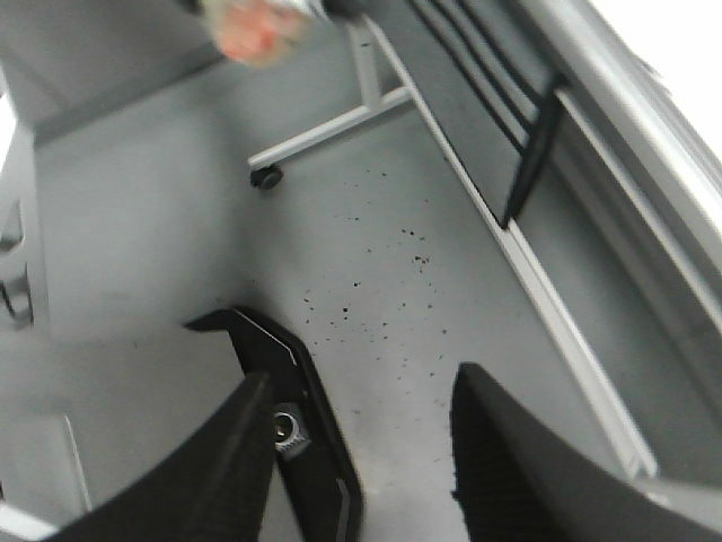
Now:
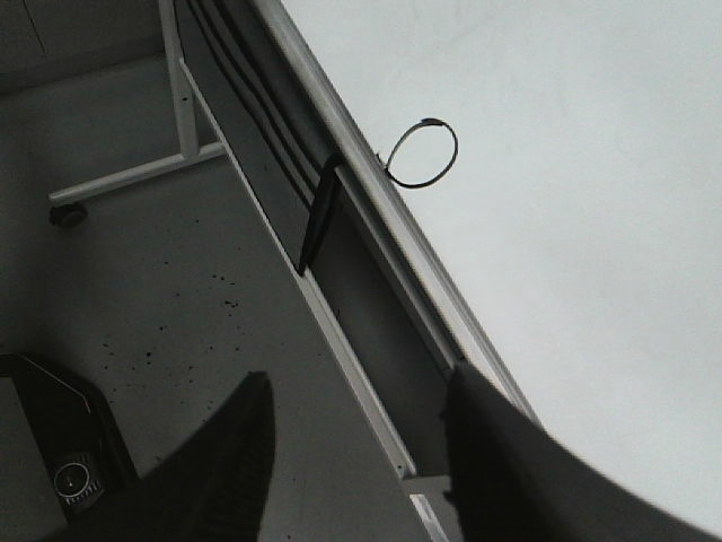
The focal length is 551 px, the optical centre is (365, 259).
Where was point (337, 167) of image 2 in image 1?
[560, 90]
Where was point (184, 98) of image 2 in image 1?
[364, 44]
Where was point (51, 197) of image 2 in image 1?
[250, 160]
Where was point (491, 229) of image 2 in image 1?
out of view
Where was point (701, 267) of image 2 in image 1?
out of view
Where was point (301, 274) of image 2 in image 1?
[504, 228]
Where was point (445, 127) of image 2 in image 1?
out of view
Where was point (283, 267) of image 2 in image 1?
[479, 219]
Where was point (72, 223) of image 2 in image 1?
[270, 184]
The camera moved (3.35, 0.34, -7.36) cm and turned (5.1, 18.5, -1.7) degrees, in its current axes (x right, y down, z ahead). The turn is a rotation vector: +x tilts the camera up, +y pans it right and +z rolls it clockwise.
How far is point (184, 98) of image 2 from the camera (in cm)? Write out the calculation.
Same point in image 1: (364, 44)
Lens distortion: small
Corrected for the turn = (364, 44) rotated by (-5.1, -18.5, 1.7) degrees = (188, 87)
Parallax in y = 87 - 98 = -11 px
Pixels from centre = 87 - 259 = -172 px
Depth = (focal length × move down - pixels from centre × move ahead) / parallax = (551 × 0.34 - (-172) × (-7.36)) / (-11) = (187.34 - 1265.92) / (-11) = -1078.58 / (-11) = 98.1 cm
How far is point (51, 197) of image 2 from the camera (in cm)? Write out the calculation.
Same point in image 1: (250, 160)
Lens distortion: small
Corrected for the turn = (250, 160) rotated by (-5.1, -18.5, 1.7) degrees = (49, 194)
Parallax in y = 194 - 197 = -3 px, too small to triangulate
Depth ≈ 106.3 cm
